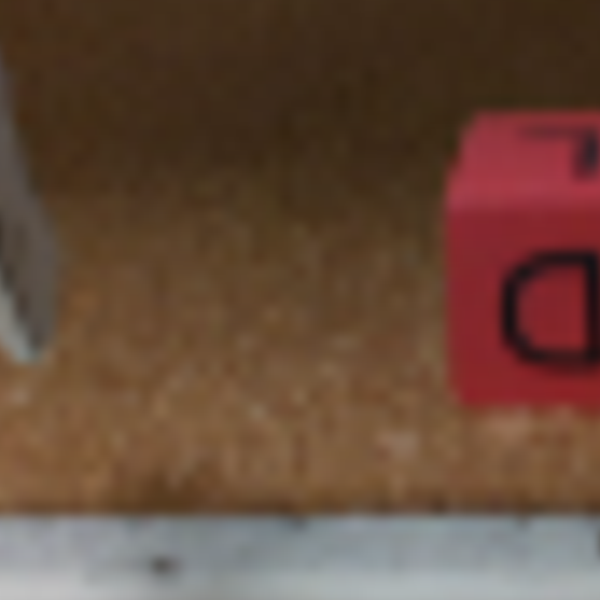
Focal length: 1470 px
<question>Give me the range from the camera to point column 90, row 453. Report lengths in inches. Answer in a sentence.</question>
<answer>The estimated depth of point column 90, row 453 from the camera is 8.9 inches.</answer>
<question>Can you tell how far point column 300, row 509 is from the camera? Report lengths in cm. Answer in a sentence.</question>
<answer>From where the picture was taken, point column 300, row 509 is about 21.0 centimetres away.</answer>
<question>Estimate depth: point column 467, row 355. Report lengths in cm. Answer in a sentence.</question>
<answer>The camera sees point column 467, row 355 at a depth of 22.1 centimetres.</answer>
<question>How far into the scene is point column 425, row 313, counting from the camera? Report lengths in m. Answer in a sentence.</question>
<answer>Looking through the camera, point column 425, row 313 is about 0.253 metres away.</answer>
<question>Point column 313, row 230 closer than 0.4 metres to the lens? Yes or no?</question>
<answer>Yes</answer>
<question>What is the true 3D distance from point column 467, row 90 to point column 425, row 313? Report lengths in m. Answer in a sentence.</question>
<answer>As the crow flies, point column 467, row 90 to point column 425, row 313 is 0.117 metres.</answer>
